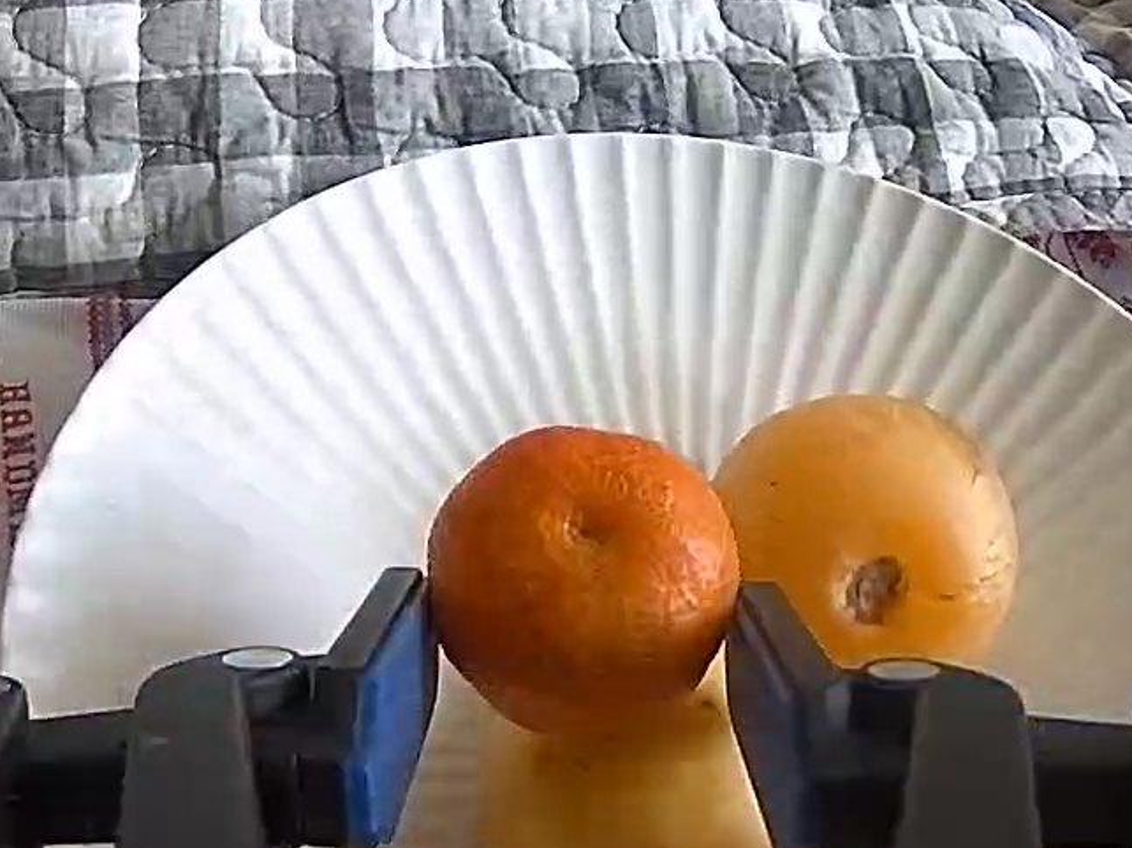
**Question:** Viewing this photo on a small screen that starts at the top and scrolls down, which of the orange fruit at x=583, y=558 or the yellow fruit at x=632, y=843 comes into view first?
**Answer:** the orange fruit

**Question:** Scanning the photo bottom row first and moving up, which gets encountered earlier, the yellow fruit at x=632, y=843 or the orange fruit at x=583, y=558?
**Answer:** the yellow fruit

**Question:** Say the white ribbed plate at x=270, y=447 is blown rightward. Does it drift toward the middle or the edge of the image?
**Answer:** the middle

